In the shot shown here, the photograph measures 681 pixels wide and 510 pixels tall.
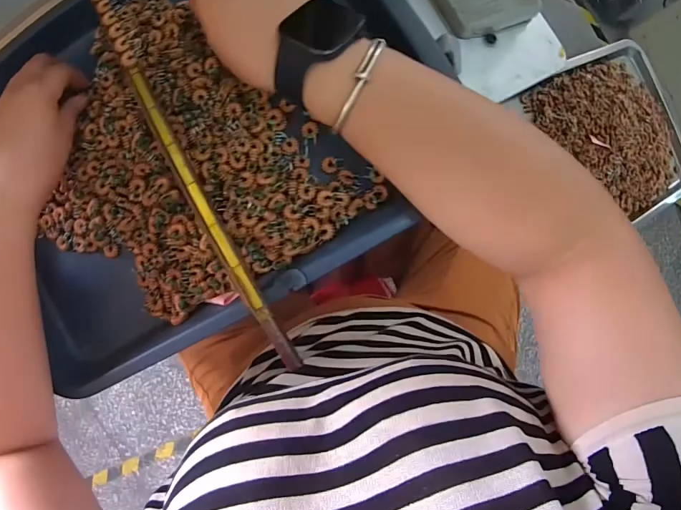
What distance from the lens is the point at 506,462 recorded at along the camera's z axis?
0.572 feet

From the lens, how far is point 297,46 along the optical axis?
22.1cm

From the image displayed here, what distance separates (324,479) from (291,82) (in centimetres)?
21.3

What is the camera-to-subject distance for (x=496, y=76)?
1.063 ft

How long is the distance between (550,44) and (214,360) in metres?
0.496

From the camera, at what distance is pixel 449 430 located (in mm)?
193

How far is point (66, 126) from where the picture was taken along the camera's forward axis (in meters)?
0.255

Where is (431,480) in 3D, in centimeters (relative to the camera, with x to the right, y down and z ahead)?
(4.2, 10.1, 17.5)

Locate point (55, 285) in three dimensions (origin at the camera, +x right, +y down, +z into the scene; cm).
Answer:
(-23.2, 2.7, 30.4)

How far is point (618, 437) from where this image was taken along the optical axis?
159 mm

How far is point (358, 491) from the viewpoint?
0.186 m

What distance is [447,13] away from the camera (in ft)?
1.018

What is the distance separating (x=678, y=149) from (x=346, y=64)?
0.739 meters

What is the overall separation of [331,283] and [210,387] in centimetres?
52.3

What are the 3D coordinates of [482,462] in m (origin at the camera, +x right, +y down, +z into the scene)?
(0.066, 0.095, 0.176)

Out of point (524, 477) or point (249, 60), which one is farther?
point (249, 60)

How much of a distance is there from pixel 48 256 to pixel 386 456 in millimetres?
299

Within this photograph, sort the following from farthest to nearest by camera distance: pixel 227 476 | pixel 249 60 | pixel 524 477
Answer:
pixel 249 60 > pixel 227 476 > pixel 524 477

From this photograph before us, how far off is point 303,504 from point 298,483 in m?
0.011

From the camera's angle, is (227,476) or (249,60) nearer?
(227,476)

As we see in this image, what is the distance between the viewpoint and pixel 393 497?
0.177m

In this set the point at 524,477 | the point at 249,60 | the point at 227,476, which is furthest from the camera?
the point at 249,60
